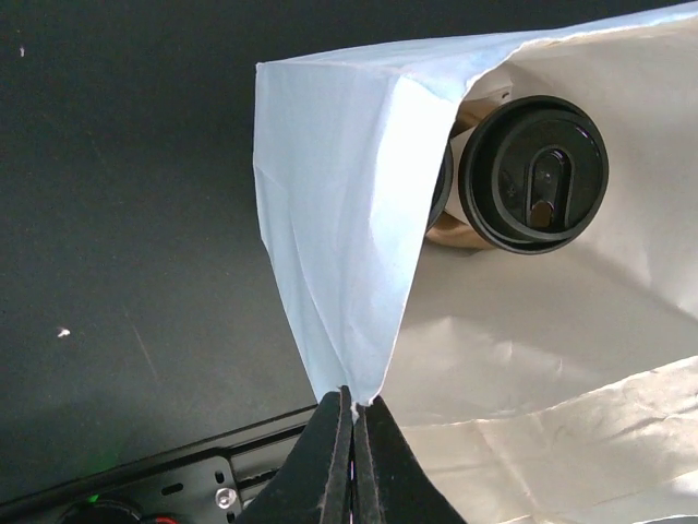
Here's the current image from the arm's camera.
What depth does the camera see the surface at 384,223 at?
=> Looks like 8.2 cm.
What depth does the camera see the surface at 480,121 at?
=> Looks like 24.2 cm.
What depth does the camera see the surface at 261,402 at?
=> Looks like 34.6 cm.
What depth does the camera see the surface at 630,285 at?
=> Looks like 25.2 cm.
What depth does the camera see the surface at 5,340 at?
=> Looks like 30.3 cm.
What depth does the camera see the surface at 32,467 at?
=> Looks like 31.1 cm.
